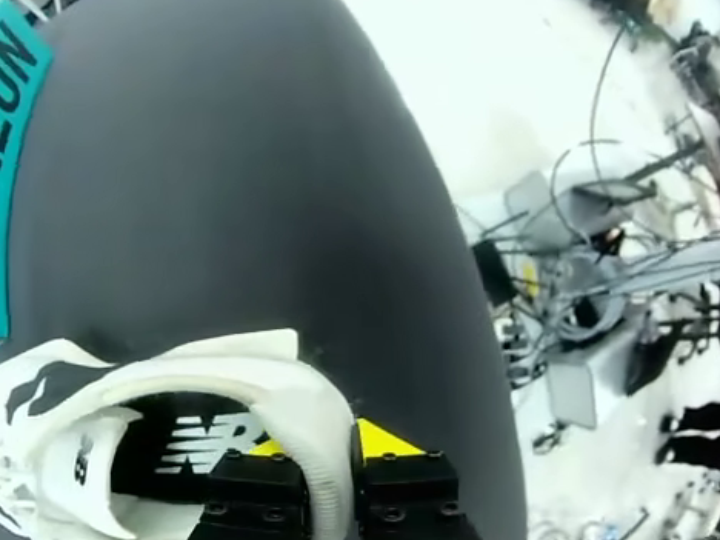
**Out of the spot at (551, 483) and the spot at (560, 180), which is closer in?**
spot at (560, 180)

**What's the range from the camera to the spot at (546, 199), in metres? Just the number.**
0.761

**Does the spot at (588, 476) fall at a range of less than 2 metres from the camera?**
yes

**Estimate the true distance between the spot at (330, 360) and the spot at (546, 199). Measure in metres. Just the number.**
0.811

